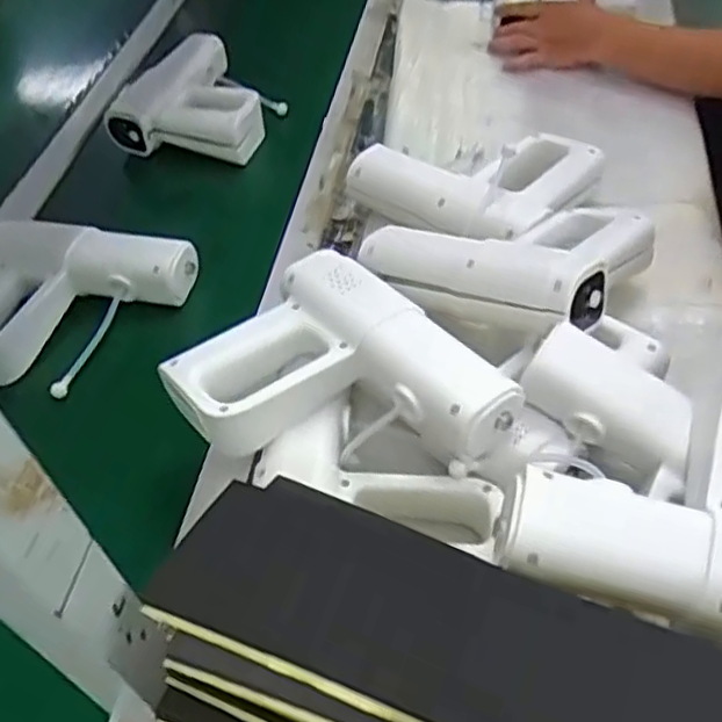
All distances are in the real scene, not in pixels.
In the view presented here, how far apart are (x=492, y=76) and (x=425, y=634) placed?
2.910 feet

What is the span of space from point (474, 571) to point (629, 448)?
18.5 centimetres

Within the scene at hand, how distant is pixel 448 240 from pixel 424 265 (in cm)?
3.5

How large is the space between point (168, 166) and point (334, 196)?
0.243 meters

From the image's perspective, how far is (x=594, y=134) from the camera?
3.464ft

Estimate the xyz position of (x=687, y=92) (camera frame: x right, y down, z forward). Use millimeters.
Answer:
(427, -352, 986)

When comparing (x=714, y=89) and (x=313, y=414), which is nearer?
(x=313, y=414)

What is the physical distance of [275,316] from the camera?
0.593 meters

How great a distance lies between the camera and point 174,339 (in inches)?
29.68

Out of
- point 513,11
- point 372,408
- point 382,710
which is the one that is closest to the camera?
point 382,710

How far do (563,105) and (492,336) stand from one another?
22.63 inches

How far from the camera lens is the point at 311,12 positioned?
5.187 feet

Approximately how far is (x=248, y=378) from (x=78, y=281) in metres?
0.291

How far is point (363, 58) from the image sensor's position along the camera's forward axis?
1.033 m

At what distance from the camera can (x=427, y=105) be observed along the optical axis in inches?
39.40

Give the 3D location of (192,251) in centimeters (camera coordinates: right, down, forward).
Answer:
(-17.2, -11.1, 76.6)

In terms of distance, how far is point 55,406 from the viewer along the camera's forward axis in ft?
2.251

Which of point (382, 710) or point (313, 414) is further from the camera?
point (313, 414)

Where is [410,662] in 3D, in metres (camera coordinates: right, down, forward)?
(0.026, 0.161, 0.403)

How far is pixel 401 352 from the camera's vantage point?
0.555 m

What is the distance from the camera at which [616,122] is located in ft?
3.354

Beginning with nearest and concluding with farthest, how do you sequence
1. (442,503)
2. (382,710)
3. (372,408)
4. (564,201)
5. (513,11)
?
1. (382,710)
2. (442,503)
3. (372,408)
4. (564,201)
5. (513,11)

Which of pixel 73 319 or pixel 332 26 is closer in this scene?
pixel 73 319
